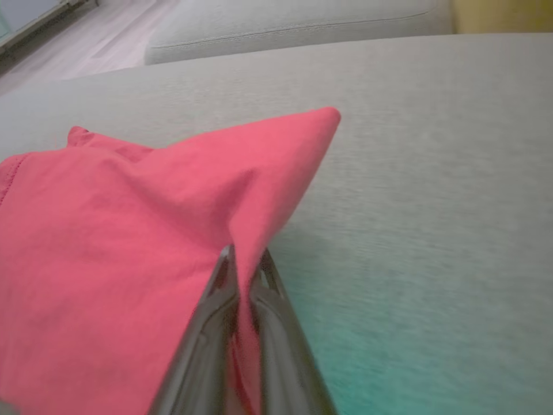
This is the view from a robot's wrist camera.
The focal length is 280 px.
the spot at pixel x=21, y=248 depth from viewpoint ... 0.139 m
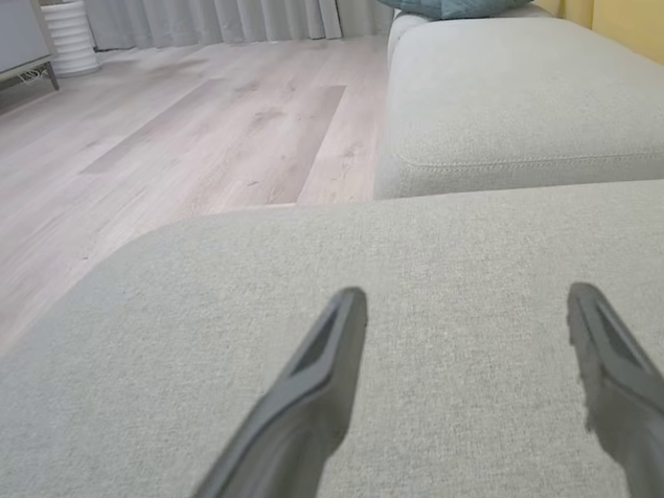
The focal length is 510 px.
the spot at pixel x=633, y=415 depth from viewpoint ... 0.067 m
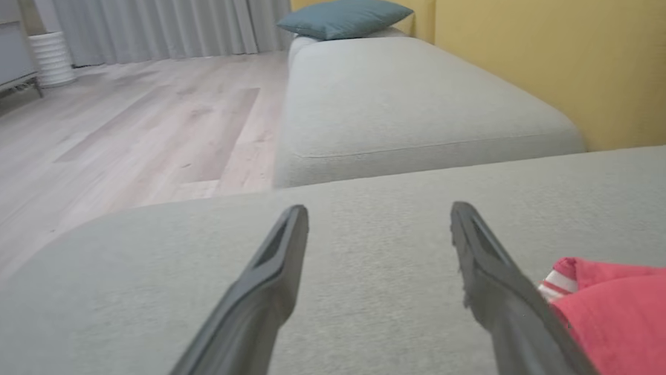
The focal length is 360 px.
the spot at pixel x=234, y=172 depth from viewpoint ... 1.311 m
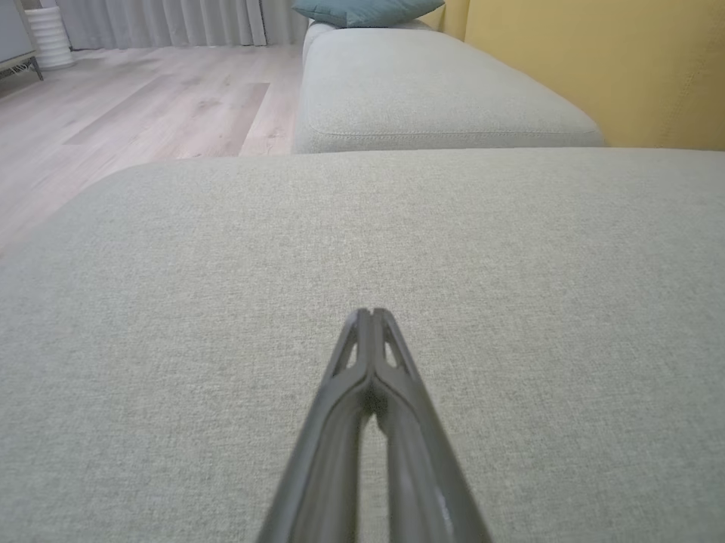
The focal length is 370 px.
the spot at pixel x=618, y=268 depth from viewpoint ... 0.254 m
